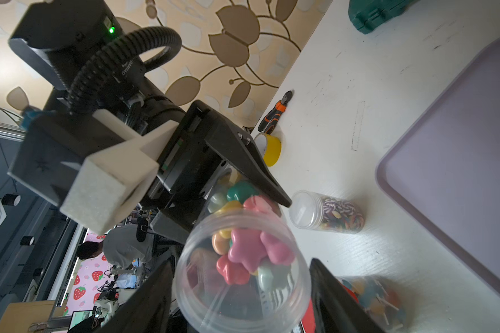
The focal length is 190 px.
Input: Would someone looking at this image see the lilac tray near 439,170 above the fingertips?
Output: yes
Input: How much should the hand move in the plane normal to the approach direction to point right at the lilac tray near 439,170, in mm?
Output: right by 261 millimetres, then down by 26 millimetres
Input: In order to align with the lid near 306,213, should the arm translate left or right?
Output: right
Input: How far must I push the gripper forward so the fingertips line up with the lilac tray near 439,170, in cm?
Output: 15.3 centimetres
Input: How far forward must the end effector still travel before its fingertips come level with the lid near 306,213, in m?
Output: 0.152 metres
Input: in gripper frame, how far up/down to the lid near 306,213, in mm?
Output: down by 91 millimetres
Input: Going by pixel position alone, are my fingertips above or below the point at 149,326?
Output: above
